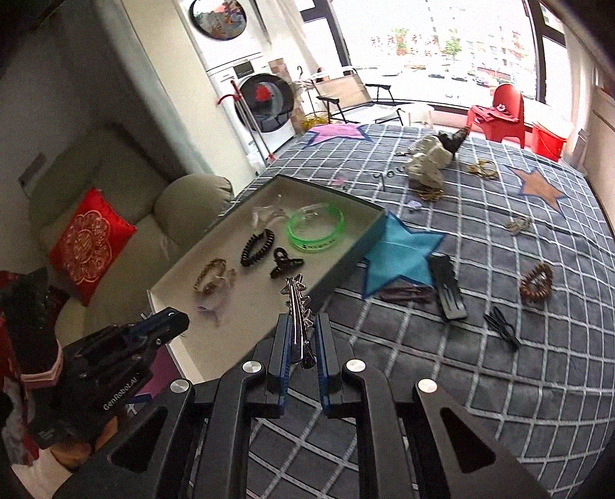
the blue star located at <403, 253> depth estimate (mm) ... 256
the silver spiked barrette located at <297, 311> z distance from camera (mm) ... 131
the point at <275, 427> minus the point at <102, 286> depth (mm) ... -461
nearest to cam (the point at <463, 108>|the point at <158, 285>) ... point at <158, 285>
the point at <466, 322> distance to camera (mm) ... 184
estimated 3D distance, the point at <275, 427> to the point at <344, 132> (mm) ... 597
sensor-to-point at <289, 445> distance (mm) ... 166
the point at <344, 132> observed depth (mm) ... 517
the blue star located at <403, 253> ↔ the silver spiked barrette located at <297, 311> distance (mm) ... 178
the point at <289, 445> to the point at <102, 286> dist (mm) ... 866
